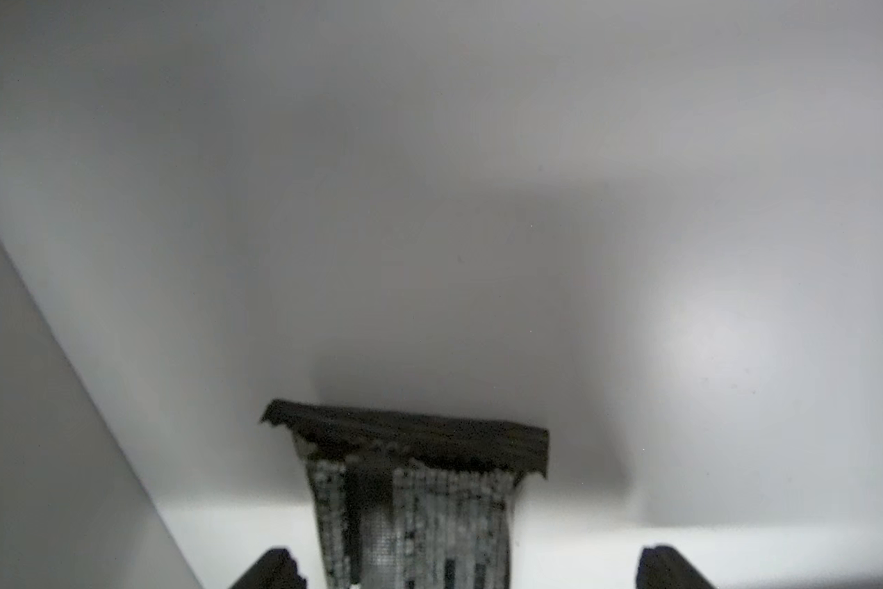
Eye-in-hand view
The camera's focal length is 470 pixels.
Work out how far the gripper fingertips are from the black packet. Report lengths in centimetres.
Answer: 2.2
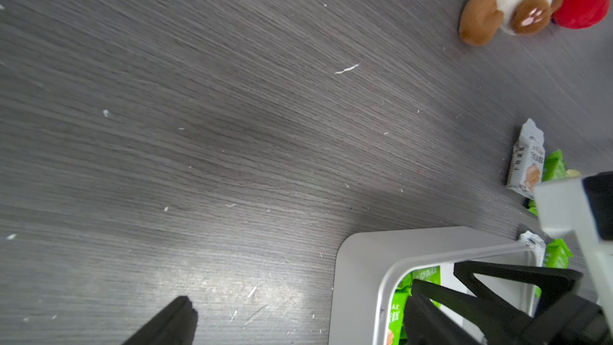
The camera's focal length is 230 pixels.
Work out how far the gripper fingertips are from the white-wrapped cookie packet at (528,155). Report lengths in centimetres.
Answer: 33.6
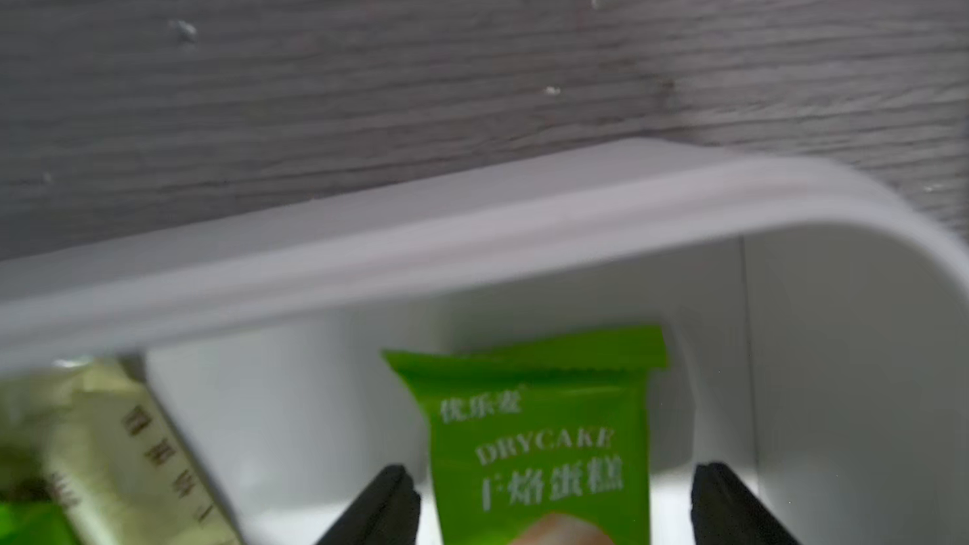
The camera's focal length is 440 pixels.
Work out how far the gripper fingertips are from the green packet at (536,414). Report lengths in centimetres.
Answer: 2.3
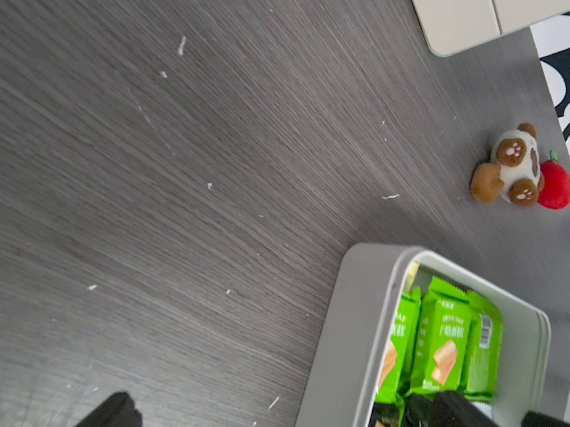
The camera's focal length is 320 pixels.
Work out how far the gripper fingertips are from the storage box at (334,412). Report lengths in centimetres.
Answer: 11.6
